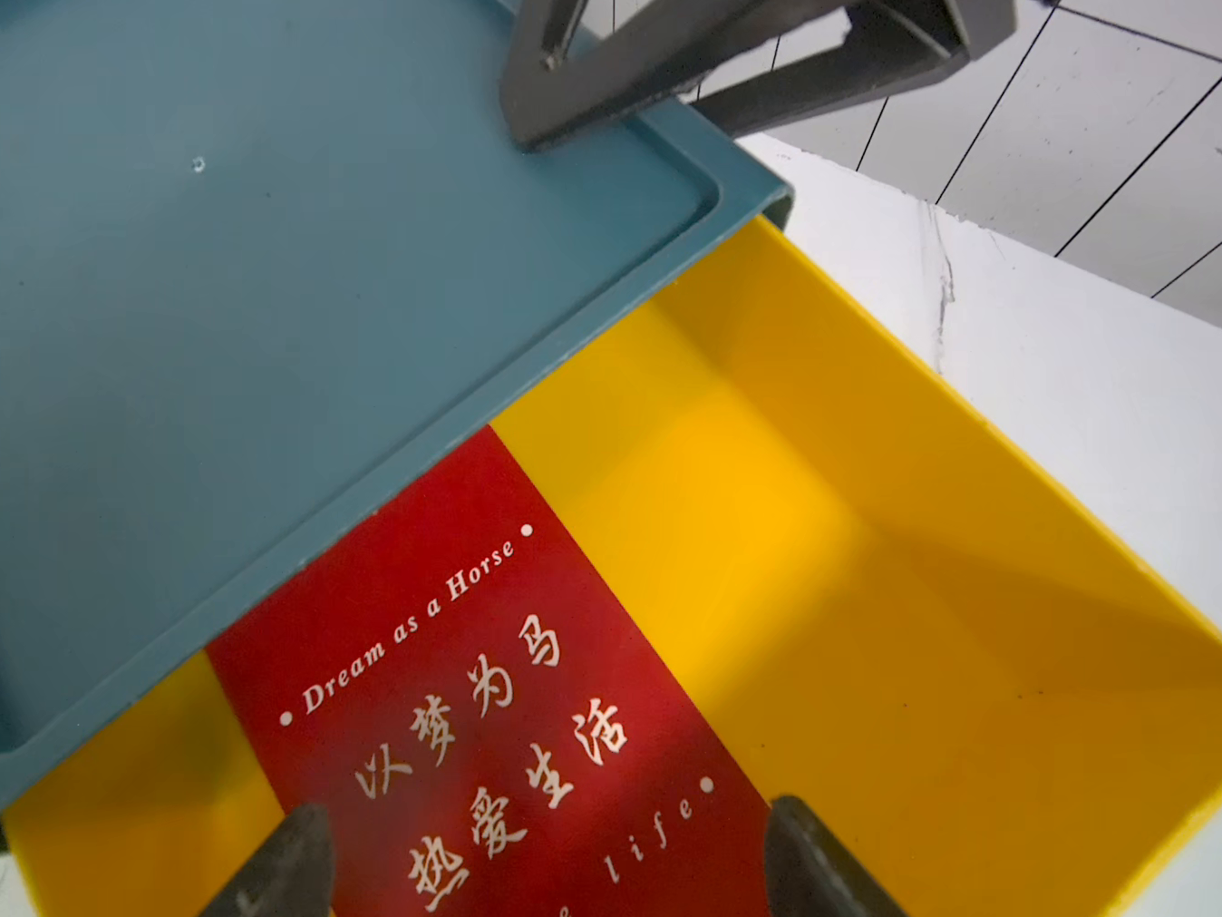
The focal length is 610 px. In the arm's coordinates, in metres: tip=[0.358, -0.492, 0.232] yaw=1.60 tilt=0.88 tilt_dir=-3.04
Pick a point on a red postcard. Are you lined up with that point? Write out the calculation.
Red postcard: at (451, 688)
Going straight down, the gripper lands at: (548, 797)
Offset right in the image ≈ -0.023 m
Offset up in the image ≈ 0.024 m
Image right, in the arm's axes = (cos(yaw), sin(yaw)) = (cos(1.60), sin(1.60)) = (-0.029, 1.000)
Image up, in the arm's axes = (-sin(yaw), cos(yaw)) = (-1.000, -0.029)
Move = offset right · image right + offset up · image up = -0.023 · (-0.029, 1.000) + 0.024 · (-1.000, -0.029) = (-0.023, -0.024) m
Goal = tip + move = (0.358, -0.492) + (-0.023, -0.024) = (0.335, -0.516) m
Length of the move = √((-0.023)² + (-0.024)²) = 0.033 m
Lined up (within 0.02 m)? 0.033 ≥ 0.02, so no
